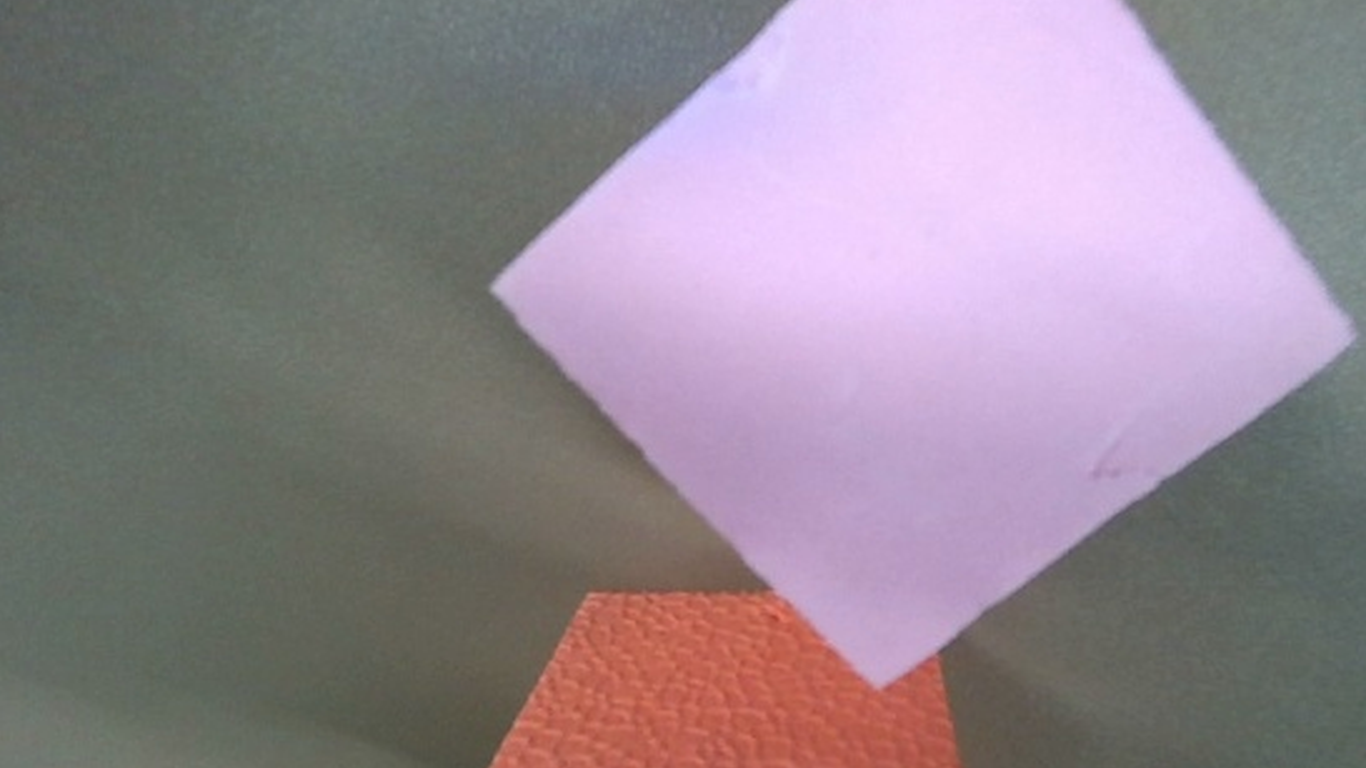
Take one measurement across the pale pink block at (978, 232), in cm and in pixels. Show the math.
Real span ≈ 6.0 cm
Edges: (660, 471), (1176, 84)
Apparent span = √((1176 − 660)² + (471 − 84)²) = 645 px
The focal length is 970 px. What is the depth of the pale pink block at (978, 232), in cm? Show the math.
Depth = focal length × real span / apparent span = 970 × 6.0 / 645 = 9.0 cm
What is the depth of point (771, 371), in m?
0.096
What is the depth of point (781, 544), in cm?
10.2
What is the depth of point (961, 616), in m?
0.105
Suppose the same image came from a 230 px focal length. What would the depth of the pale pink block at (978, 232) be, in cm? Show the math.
Depth = focal length × real span / apparent span = 230 × 6.0 / 645 = 2.1 cm
